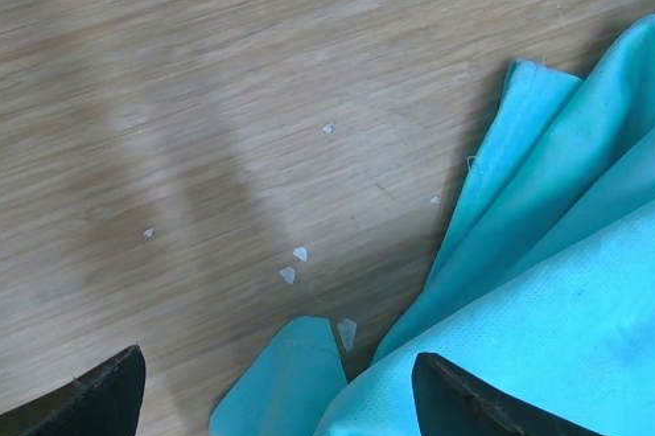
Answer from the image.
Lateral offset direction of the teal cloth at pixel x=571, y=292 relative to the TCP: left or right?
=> right
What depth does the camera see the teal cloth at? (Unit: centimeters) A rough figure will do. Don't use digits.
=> nineteen centimetres
